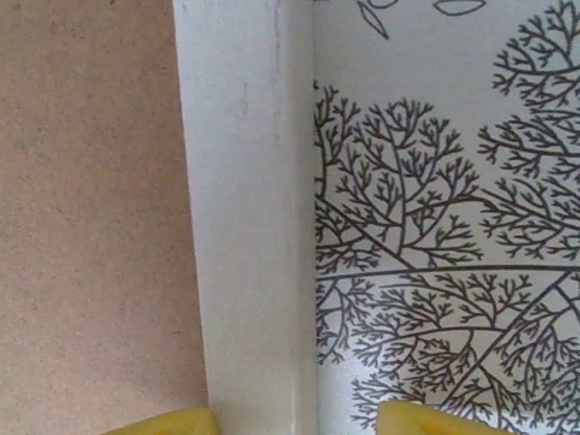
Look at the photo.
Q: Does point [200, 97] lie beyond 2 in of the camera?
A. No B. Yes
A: B.
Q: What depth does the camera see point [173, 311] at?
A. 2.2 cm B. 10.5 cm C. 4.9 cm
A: B.
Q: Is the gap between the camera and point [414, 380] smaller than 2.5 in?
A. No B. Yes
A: A.
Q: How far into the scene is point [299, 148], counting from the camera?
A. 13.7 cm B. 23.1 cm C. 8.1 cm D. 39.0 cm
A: C.
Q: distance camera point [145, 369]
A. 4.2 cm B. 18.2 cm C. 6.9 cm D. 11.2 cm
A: D.
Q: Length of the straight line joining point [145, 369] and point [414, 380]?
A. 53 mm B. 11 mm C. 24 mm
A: A.
